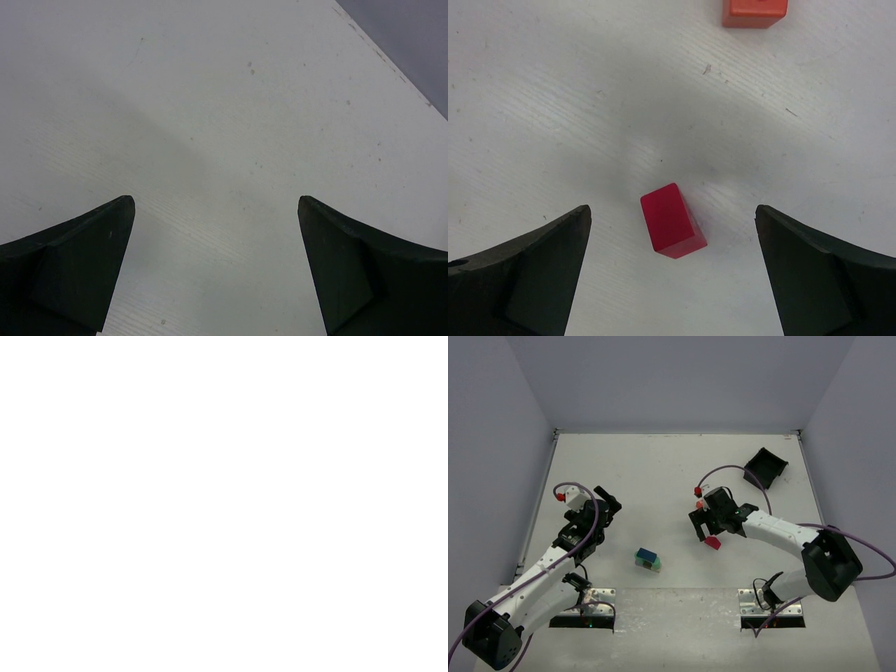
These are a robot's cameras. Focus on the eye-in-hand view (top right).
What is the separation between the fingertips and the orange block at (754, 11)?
4 inches
